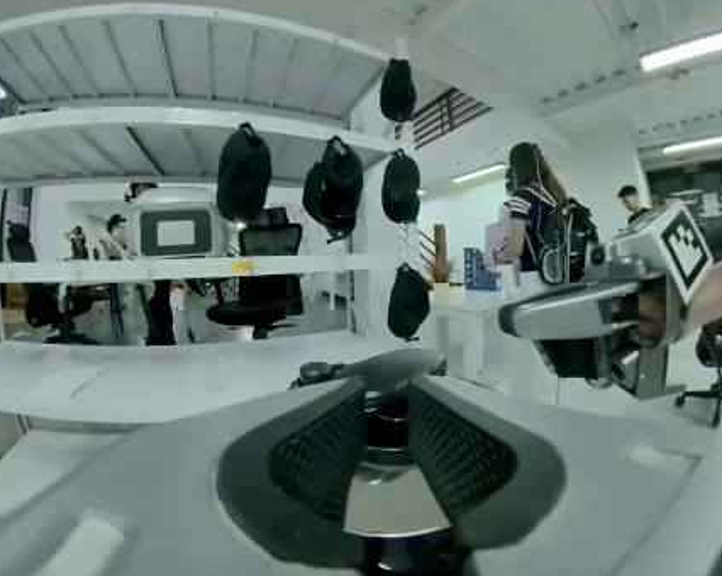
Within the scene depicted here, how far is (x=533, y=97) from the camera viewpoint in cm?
214.6

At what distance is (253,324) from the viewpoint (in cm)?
148.5

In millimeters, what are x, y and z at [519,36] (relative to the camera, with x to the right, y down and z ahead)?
(1320, -2117, 1306)

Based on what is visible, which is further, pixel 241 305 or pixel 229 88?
pixel 241 305

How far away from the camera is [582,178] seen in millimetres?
2872

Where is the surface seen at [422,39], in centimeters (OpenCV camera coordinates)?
(43.4, -187.2, 137.2)

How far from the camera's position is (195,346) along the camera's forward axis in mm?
1140

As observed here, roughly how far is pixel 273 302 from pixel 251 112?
109.6cm

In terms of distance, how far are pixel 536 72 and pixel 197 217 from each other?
10.473 ft

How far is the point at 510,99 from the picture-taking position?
2061 millimetres

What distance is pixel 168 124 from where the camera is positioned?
1.774ft

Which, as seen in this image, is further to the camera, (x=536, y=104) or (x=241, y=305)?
(x=536, y=104)

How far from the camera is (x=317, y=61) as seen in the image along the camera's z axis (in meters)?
0.828

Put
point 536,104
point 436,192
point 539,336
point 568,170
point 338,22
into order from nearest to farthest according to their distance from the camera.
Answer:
point 539,336, point 338,22, point 536,104, point 568,170, point 436,192

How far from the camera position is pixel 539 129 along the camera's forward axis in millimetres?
2508

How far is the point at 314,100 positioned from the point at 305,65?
290 millimetres

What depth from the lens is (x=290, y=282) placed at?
1783mm

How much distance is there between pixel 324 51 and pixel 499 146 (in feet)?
13.809

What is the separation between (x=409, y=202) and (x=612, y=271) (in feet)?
2.393

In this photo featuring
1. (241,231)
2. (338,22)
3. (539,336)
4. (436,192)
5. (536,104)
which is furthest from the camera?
(436,192)

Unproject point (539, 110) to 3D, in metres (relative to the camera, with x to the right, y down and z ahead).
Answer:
(2.241, -2.195, 2.303)

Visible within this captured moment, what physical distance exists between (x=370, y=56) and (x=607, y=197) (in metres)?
4.012

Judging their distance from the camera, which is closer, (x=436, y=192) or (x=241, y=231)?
(x=241, y=231)
